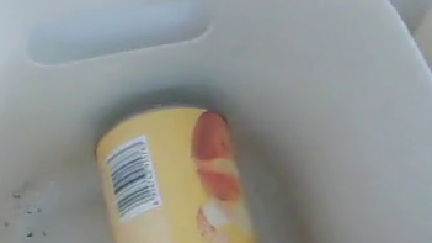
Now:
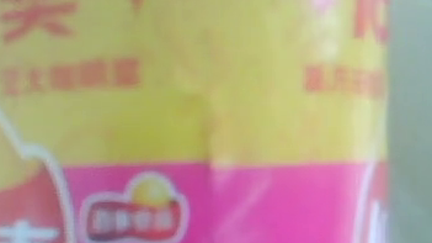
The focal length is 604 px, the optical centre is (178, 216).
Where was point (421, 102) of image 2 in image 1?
out of view
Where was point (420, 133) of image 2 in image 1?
out of view
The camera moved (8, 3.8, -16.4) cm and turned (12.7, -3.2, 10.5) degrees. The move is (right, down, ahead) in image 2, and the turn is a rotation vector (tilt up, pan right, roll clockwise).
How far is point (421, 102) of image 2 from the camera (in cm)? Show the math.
Same point in image 1: out of view, so can't triangulate
Depth ≈ 43.4 cm
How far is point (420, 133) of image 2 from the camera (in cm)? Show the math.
Same point in image 1: out of view, so can't triangulate
Depth ≈ 45.1 cm
